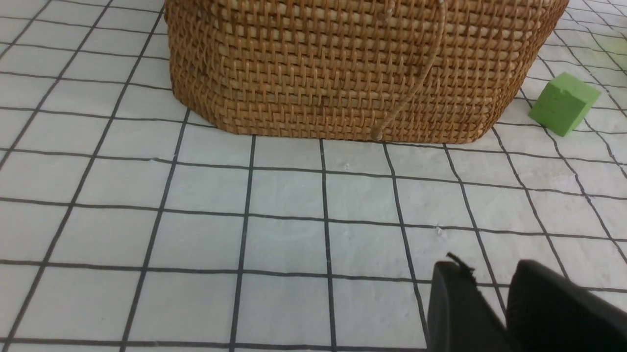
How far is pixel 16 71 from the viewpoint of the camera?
1.086 ft

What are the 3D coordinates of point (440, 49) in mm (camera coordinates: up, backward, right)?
(84, -279, 77)

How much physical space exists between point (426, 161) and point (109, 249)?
0.713 ft

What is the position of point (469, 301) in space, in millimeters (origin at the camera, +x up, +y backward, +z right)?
(-25, -91, 31)

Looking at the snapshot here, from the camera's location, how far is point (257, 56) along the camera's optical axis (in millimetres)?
272

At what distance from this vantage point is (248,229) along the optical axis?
10.25 inches

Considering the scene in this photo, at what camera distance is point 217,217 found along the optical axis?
0.263 meters

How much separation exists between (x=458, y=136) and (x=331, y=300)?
170mm

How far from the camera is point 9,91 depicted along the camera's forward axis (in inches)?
12.37

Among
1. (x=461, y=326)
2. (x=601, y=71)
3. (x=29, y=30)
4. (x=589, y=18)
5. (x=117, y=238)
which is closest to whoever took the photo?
(x=461, y=326)

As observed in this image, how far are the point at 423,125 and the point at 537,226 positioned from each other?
102mm

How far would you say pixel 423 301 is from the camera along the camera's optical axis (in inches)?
9.59

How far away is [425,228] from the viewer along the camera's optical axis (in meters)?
0.281

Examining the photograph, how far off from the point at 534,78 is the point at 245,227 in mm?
332

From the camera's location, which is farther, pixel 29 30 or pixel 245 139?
pixel 29 30

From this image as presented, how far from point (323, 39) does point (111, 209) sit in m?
0.159

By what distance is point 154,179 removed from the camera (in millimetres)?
276

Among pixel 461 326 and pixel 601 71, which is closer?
pixel 461 326

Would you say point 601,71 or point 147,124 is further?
point 601,71

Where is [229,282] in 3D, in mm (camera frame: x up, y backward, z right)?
(-54, -234, -47)

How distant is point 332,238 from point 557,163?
0.665 ft

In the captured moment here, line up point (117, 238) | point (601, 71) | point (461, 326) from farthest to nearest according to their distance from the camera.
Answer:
point (601, 71) → point (117, 238) → point (461, 326)

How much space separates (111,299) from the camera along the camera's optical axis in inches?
8.60
